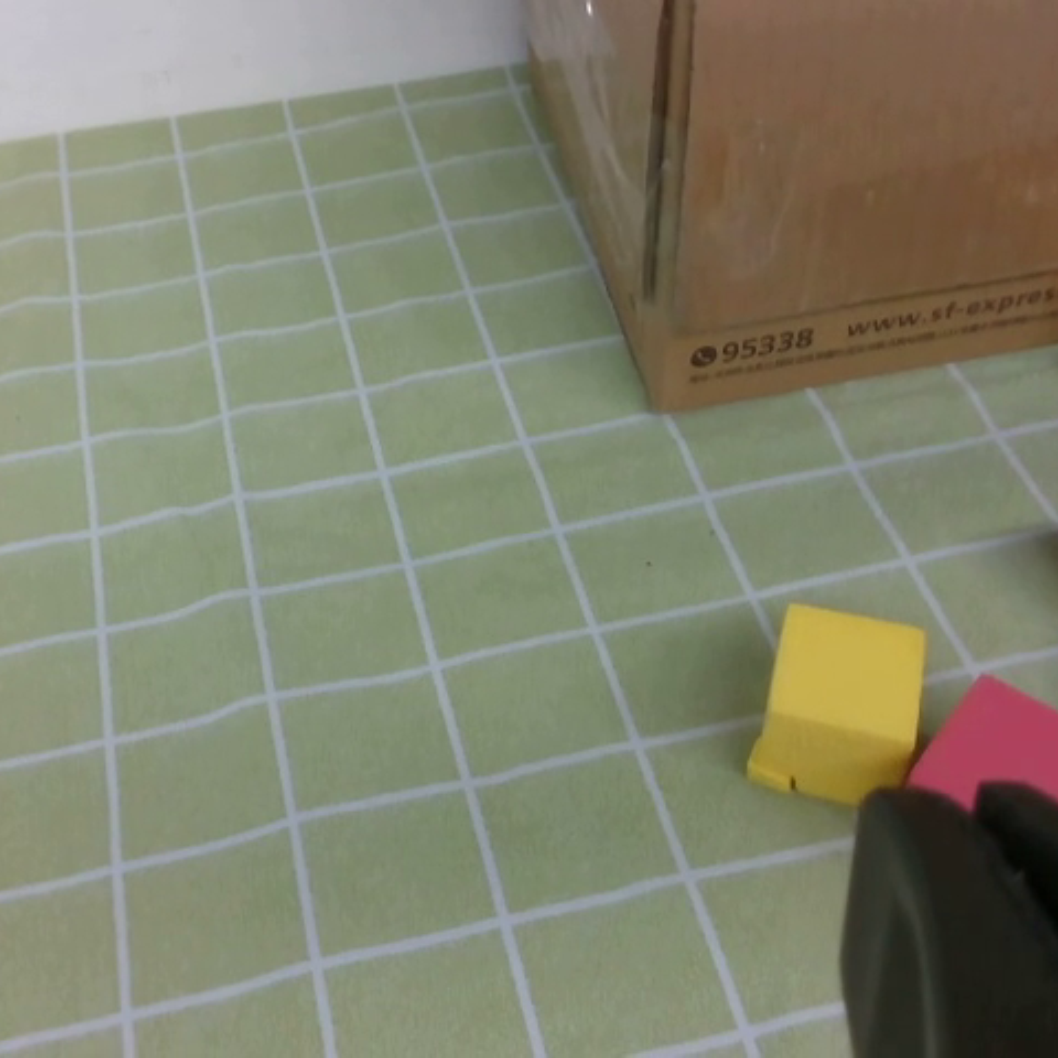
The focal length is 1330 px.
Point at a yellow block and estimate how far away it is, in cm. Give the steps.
Position in the image: (838, 739)
Edges: (822, 796), (859, 619)
Size in pixels = √((859 − 822)² + (796 − 619)²) = 181 px
Physical size ≈ 4.9 cm
Depth = focal length × physical size ÷ size in pixels = 1330 × 4.9 ÷ 181 = 36.0 cm
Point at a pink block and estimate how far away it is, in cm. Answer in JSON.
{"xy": [1003, 737], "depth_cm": 33.4}
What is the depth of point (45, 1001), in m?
0.349
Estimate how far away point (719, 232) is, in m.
0.401
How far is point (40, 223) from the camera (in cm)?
56.8
